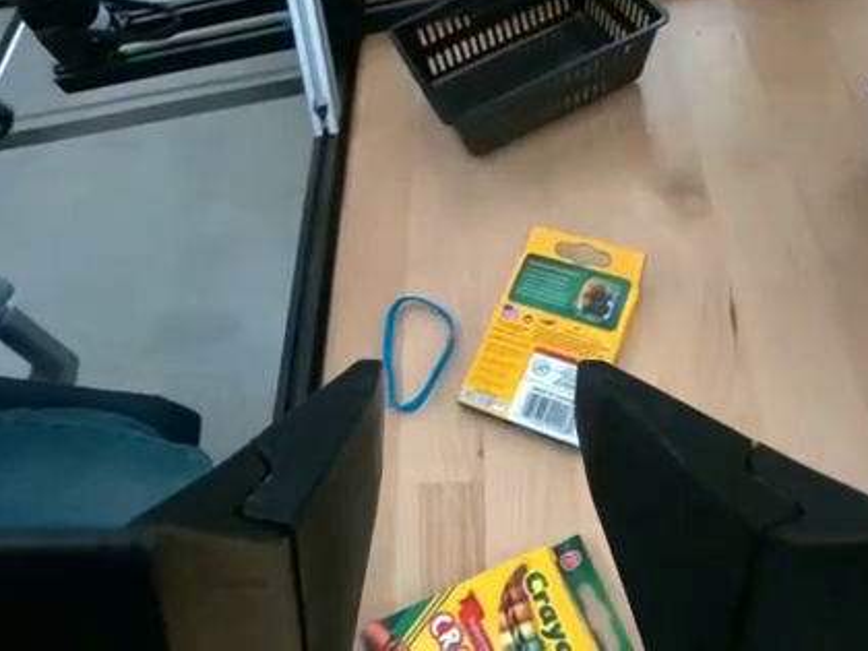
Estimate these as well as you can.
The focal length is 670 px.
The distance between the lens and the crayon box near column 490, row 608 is 12 inches.
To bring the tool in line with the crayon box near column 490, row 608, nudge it right.
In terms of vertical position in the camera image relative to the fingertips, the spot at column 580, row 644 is further down.
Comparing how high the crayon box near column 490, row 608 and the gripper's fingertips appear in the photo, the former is lower.
